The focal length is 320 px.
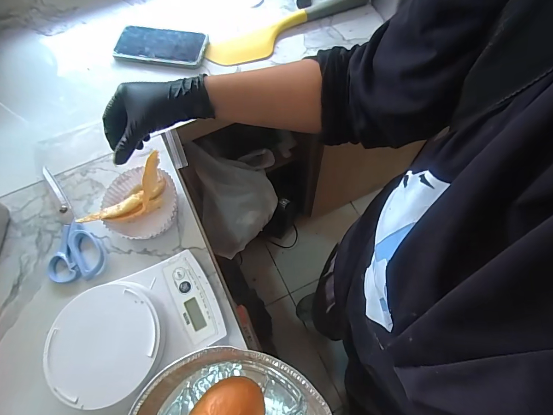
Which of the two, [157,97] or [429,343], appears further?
[157,97]

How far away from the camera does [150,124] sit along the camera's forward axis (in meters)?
0.374

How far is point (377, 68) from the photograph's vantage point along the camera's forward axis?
0.256 m

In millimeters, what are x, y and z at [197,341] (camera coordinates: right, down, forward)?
(-90, 154, 363)

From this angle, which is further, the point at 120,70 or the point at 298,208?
the point at 298,208

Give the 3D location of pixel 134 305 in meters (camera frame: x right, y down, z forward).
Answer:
(-0.163, 0.113, 0.364)

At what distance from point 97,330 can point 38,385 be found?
0.360 ft

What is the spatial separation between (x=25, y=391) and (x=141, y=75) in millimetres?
489

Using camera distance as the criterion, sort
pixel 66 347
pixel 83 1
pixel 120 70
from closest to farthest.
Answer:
pixel 66 347, pixel 120 70, pixel 83 1

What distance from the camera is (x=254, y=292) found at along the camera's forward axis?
112.2 centimetres

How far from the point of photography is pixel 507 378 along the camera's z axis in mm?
142

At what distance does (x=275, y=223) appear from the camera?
1195mm

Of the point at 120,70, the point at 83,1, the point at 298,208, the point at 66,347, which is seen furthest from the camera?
the point at 298,208

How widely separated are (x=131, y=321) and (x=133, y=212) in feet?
0.485

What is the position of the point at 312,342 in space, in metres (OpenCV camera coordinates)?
(0.129, 0.487, 1.142)

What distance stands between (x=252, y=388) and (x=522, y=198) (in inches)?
12.74

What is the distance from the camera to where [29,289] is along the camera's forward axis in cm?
41.4

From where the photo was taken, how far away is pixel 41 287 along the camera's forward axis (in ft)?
1.358

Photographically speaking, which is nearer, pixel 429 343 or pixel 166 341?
pixel 429 343

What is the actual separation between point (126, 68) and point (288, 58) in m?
0.289

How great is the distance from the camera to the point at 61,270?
413mm

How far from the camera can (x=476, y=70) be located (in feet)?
0.542

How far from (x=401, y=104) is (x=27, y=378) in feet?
1.630
